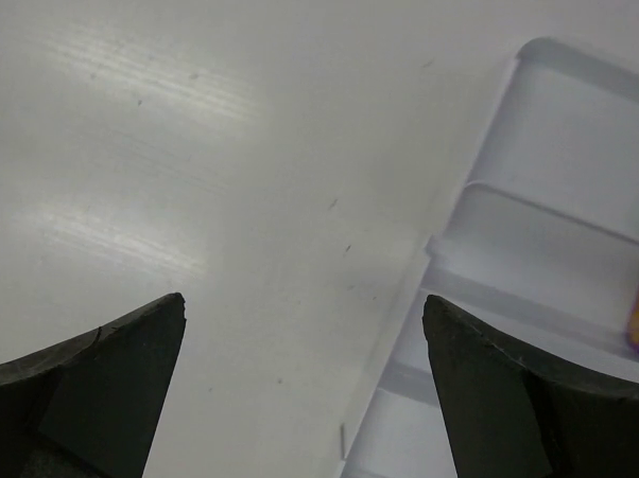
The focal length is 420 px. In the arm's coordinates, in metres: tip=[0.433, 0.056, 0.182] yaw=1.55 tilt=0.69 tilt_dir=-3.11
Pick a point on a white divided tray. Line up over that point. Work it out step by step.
White divided tray: pixel (542, 212)
Where the gripper would land: (322, 235)
Gap right in the image ≈ 0.159 m
Gap up in the image ≈ 0.018 m
Image right, in the arm's axes = (cos(yaw), sin(yaw)) = (cos(1.55), sin(1.55)) = (0.021, 1.000)
Image up, in the arm's axes = (-sin(yaw), cos(yaw)) = (-1.000, 0.021)
Move = gap right * image right + gap up * image up = 0.159 * (0.021, 1.000) + 0.018 * (-1.000, 0.021) = (-0.015, 0.159) m
Target = tip + move = (0.433, 0.056) + (-0.015, 0.159) = (0.418, 0.215) m
Distance to move = sqrt((-0.015)^2 + 0.159^2) = 0.160 m
Lined up to begin with (within 0.02 m)? 0.160 >= 0.02, so no
